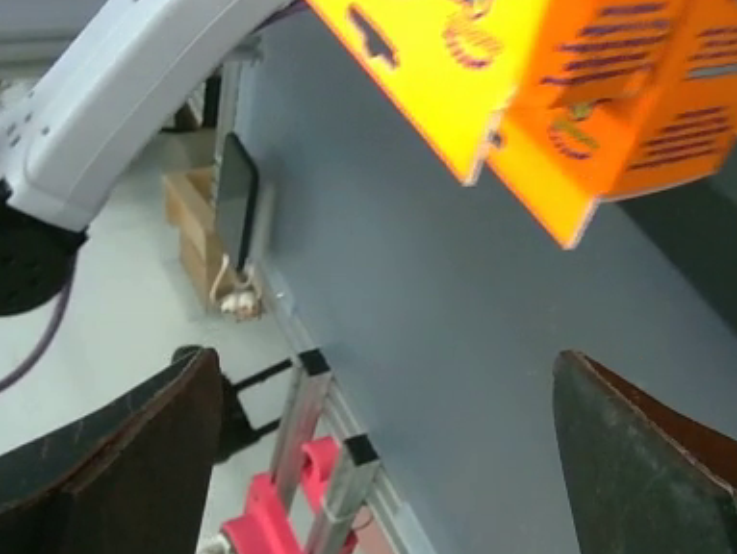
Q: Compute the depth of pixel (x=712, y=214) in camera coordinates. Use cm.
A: about 34.3 cm
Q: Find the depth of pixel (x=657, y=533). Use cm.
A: about 9.2 cm
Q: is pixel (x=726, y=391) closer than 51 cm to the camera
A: yes
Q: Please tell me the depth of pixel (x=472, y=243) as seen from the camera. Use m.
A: about 0.518 m
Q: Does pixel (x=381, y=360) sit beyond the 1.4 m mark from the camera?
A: no
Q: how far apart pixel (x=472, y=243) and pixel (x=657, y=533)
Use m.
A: about 0.431 m
